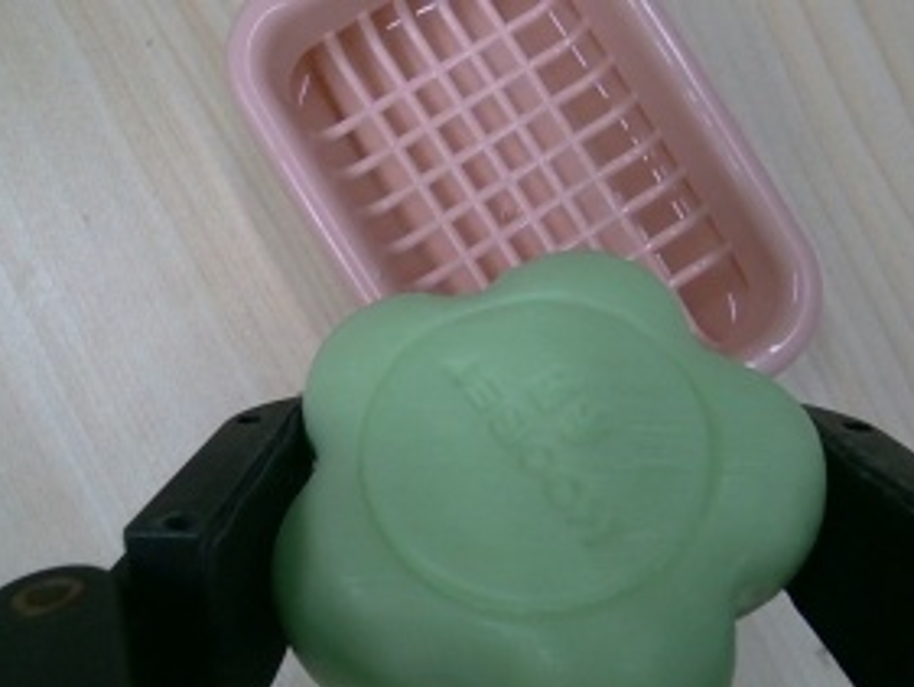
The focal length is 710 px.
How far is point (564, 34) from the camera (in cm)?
15.7
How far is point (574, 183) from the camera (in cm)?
16.1
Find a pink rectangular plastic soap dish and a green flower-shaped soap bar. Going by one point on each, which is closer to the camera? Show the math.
Pink rectangular plastic soap dish: at (492, 131), depth: about 16.1 cm
Green flower-shaped soap bar: at (554, 512), depth: about 6.8 cm
Depths: 6.8 < 16.1
Answer: green flower-shaped soap bar
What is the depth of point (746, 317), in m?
0.154
